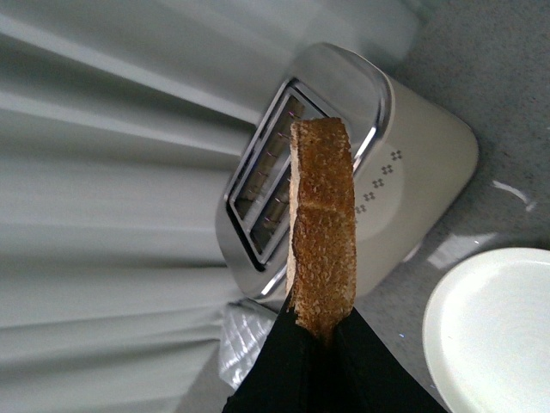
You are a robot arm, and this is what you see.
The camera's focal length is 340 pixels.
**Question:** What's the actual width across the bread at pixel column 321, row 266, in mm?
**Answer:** 15 mm

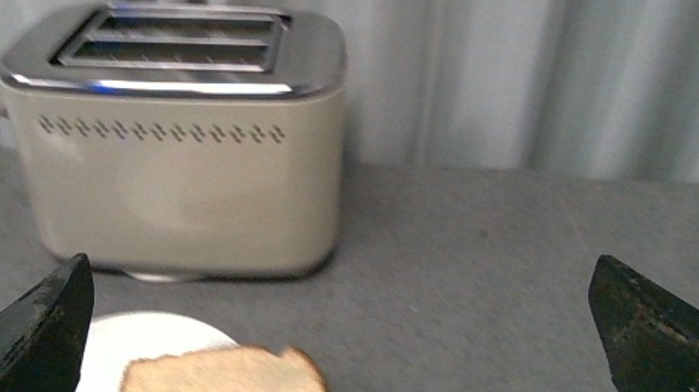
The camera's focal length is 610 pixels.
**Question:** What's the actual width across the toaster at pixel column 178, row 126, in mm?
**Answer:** 236 mm

